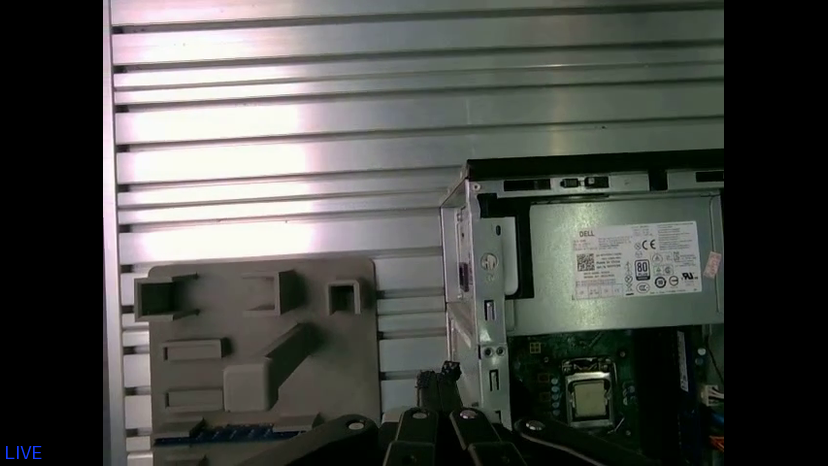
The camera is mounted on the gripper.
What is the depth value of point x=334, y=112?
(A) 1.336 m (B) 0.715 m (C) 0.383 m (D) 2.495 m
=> (C) 0.383 m
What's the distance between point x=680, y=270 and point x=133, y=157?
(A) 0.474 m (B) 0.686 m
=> (A) 0.474 m
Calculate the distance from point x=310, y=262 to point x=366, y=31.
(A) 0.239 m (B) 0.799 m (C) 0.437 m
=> (A) 0.239 m
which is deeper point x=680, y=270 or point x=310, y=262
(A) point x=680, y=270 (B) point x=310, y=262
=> (B) point x=310, y=262
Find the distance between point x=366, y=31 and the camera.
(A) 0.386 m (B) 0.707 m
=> (A) 0.386 m
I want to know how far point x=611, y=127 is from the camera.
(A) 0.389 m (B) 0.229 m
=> (A) 0.389 m
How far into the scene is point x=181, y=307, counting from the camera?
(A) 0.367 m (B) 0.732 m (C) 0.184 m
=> (A) 0.367 m
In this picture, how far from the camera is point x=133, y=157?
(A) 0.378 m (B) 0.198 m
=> (A) 0.378 m
